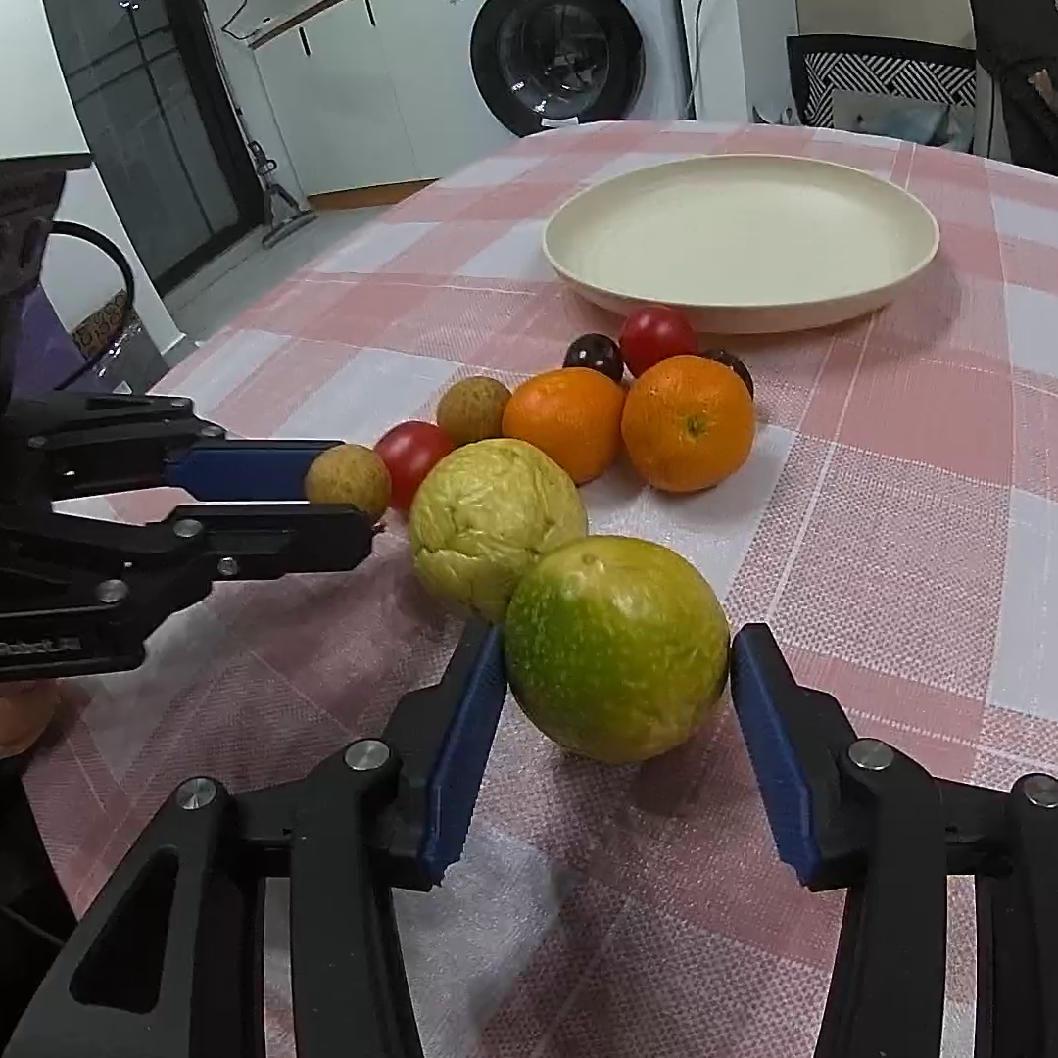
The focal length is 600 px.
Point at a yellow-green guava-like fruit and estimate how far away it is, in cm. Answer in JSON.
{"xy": [495, 528], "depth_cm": 13.6}
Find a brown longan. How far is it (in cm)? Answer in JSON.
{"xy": [348, 476], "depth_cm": 15.4}
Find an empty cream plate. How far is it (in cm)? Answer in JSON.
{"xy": [740, 239], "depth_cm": 27.6}
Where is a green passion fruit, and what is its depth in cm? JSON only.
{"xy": [617, 650], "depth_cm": 9.8}
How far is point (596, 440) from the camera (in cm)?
16.2
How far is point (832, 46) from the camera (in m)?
1.16
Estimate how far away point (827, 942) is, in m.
0.09
